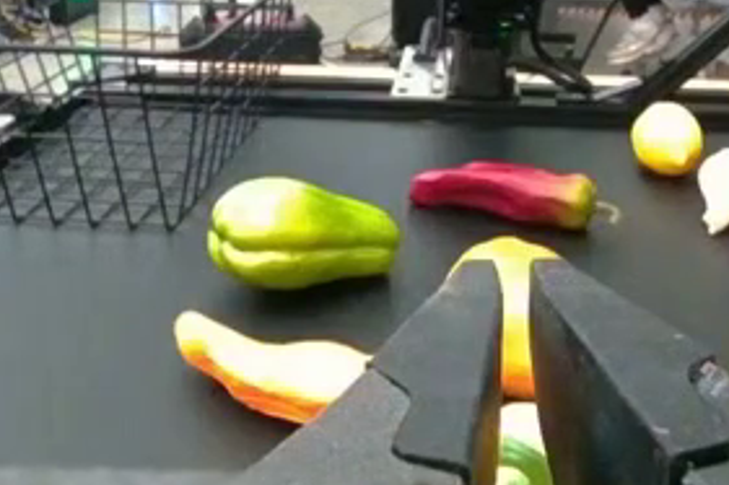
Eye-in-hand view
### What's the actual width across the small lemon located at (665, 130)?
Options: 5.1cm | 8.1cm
5.1cm

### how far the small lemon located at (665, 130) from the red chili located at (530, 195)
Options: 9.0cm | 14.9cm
14.9cm

